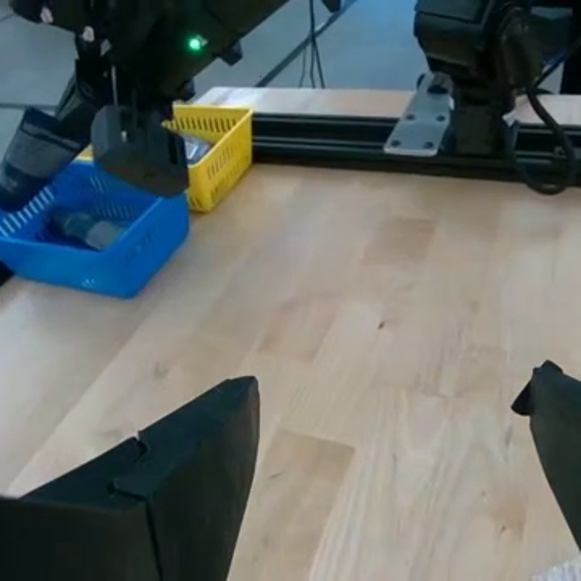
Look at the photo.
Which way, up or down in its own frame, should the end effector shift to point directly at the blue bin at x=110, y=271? Move down.
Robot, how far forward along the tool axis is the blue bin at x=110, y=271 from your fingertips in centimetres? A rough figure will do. 27 cm forward.
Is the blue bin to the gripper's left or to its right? Hmm, left.
